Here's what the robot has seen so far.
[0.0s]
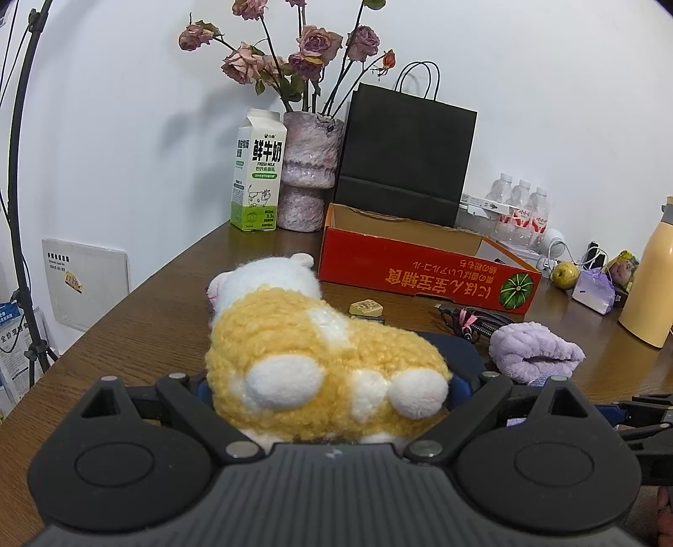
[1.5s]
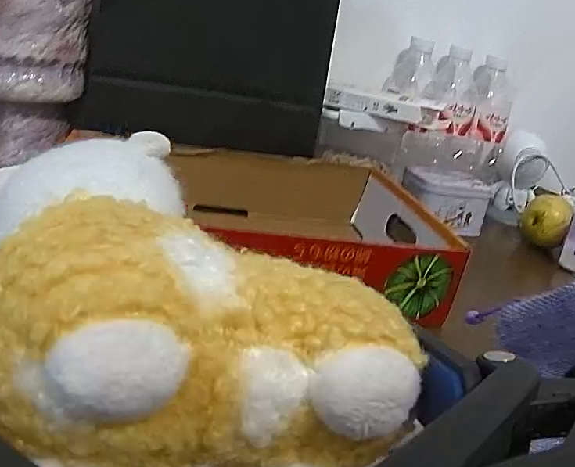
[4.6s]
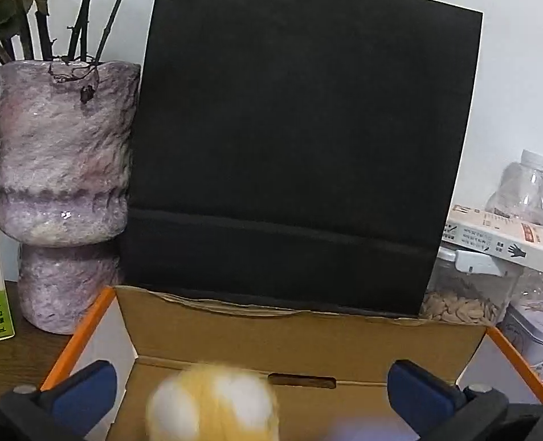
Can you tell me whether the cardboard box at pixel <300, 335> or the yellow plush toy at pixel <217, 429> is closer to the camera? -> the yellow plush toy
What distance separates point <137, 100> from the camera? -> 12.5 inches
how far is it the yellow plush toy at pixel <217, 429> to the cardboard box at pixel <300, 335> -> 6.7 inches
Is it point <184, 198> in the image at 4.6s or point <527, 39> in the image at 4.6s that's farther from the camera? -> point <527, 39> in the image at 4.6s
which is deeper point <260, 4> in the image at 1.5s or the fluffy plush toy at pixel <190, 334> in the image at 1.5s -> point <260, 4> in the image at 1.5s
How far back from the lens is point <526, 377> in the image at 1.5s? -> 3.8 inches
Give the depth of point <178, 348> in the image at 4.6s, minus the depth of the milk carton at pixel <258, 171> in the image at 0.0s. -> -8.1 inches
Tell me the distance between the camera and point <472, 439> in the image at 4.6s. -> 2.8 inches
